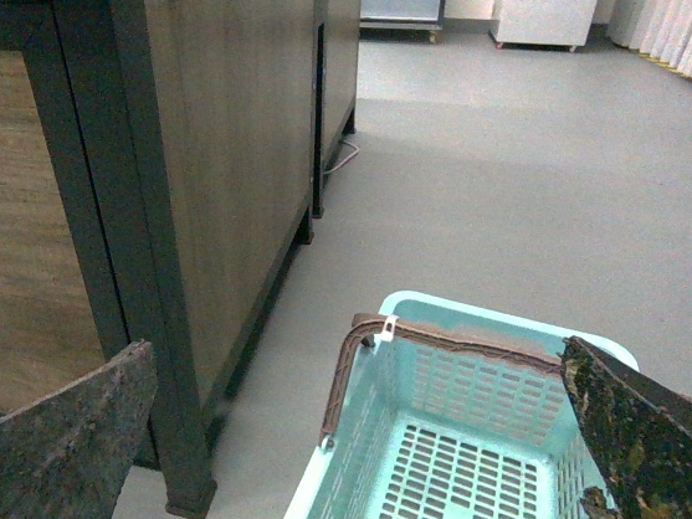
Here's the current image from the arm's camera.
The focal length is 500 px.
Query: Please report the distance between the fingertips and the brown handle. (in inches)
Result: about 13.9 inches
